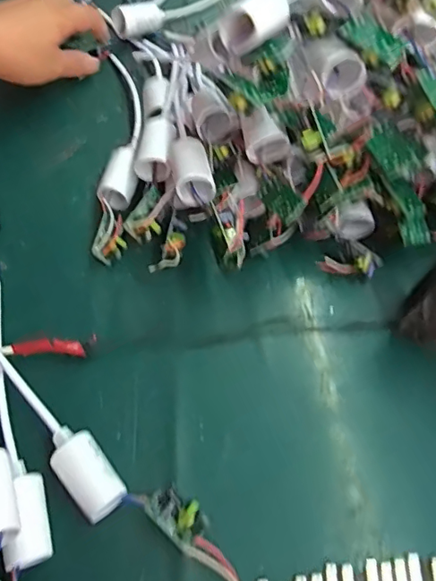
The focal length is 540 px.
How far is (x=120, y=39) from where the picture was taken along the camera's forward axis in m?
0.51

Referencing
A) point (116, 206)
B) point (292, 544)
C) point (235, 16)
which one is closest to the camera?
point (235, 16)

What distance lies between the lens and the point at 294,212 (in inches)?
14.23

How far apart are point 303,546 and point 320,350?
0.407ft

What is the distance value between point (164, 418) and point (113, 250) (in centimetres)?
12.7

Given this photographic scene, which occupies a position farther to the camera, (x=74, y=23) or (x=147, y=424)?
(x=74, y=23)

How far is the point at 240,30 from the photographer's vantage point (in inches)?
12.52

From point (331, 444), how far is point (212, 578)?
108mm

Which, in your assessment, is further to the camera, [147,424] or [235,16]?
[147,424]

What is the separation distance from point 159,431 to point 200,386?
0.132ft

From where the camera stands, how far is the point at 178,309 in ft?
1.31

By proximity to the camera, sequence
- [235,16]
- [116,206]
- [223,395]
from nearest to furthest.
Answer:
[235,16] < [223,395] < [116,206]

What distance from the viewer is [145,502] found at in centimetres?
33.5

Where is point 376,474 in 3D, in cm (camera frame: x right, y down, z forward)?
(10.0, 11.6, 37.1)

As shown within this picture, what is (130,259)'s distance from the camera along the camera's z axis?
412 millimetres

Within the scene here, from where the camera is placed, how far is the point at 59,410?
36.4cm

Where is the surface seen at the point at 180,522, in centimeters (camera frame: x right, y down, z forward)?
(-2.3, 13.3, 33.3)

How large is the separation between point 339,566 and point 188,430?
0.12 m

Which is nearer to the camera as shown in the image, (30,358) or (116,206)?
(30,358)

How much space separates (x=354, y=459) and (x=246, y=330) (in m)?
0.11

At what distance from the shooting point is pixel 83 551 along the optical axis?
0.33 m

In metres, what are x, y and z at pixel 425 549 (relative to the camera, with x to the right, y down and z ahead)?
(0.122, 0.150, 0.351)

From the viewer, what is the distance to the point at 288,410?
378mm
